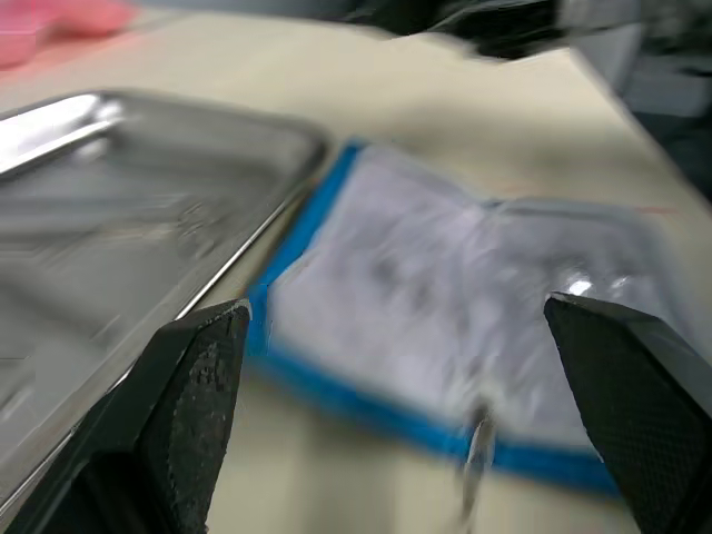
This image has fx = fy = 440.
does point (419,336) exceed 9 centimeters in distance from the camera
Yes.
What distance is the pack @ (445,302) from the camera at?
18.2 centimeters.
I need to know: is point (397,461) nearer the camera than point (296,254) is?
Yes.
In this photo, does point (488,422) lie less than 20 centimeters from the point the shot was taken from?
Yes.
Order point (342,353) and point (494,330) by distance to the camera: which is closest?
Point (342,353).
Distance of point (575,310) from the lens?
8.9 centimeters.
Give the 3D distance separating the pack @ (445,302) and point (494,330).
2.2 centimeters.
